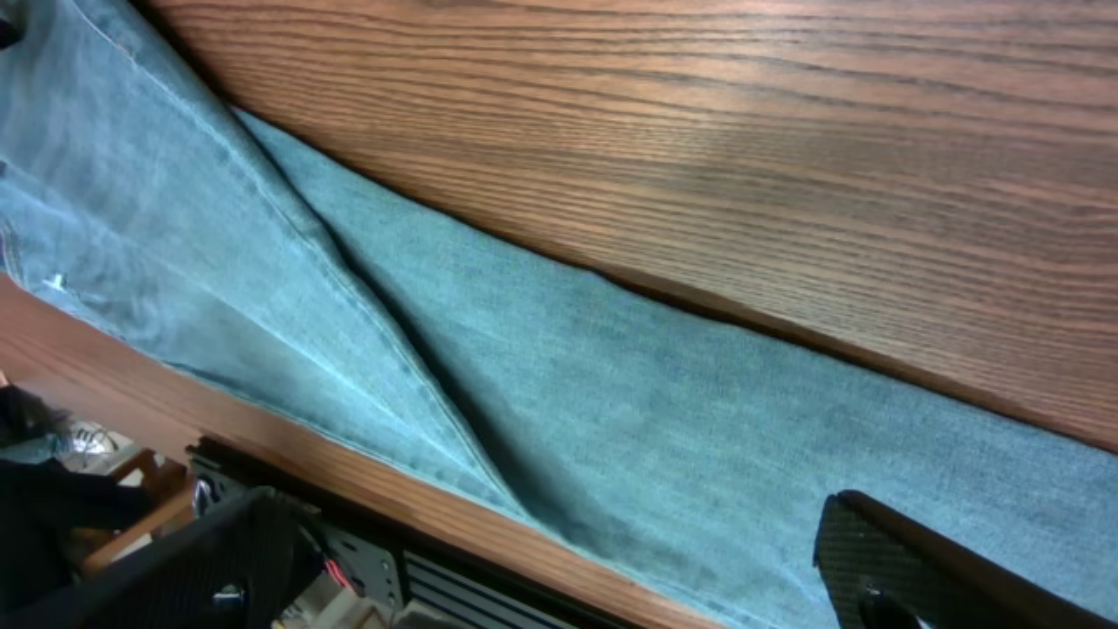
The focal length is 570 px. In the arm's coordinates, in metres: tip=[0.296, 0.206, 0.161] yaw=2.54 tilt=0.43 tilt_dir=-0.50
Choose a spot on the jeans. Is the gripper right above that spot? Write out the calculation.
Jeans: at (657, 434)
Spot straight below the gripper: (728, 226)
Offset right in the image ~ -0.020 m
Offset up in the image ~ -0.113 m
Image right, in the arm's axes = (cos(yaw), sin(yaw)) = (cos(2.54), sin(2.54)) = (-0.824, 0.566)
Image up, in the arm's axes = (-sin(yaw), cos(yaw)) = (-0.566, -0.824)
Move = offset right * image right + offset up * image up = -0.020 * (-0.824, 0.566) + (-0.113) * (-0.566, -0.824) = (0.080, 0.082) m
Goal = tip + move = (0.296, 0.206) + (0.080, 0.082) = (0.376, 0.288) m
Length of the move = sqrt(0.080**2 + 0.082**2) = 0.115 m
Lined up (within 0.02 m)? 0.115 >= 0.02, so no
